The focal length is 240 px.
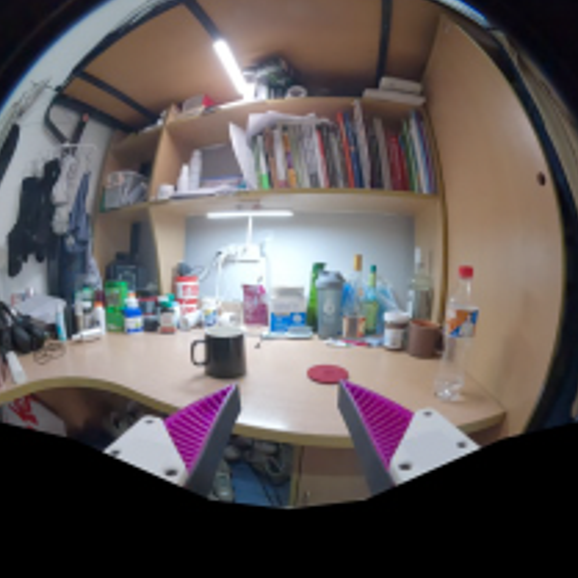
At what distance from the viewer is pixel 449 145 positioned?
1.657 ft

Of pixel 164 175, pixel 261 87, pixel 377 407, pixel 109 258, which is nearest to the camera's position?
pixel 377 407

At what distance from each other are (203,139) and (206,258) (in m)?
0.586

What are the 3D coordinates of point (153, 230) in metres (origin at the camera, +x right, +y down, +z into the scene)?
(-0.527, -0.226, 0.815)

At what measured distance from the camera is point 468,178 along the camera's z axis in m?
0.449

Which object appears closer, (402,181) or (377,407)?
(377,407)

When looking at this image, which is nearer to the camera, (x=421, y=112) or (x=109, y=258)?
(x=421, y=112)

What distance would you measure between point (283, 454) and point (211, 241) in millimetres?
1107

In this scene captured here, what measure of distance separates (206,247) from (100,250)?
547 millimetres

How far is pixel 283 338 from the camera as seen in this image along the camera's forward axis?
800 millimetres

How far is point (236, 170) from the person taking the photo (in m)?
1.062

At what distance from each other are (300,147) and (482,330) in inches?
30.45

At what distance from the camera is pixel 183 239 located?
102.3 centimetres

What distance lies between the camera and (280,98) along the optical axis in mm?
655

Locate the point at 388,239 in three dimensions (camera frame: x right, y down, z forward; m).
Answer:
(0.447, -0.224, 1.006)

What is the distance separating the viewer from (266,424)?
331 mm

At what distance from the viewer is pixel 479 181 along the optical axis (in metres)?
0.397

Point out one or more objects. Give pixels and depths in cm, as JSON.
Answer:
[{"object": "red round coaster", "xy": [327, 380], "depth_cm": 48.1}, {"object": "dark mug", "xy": [225, 352], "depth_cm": 47.3}]
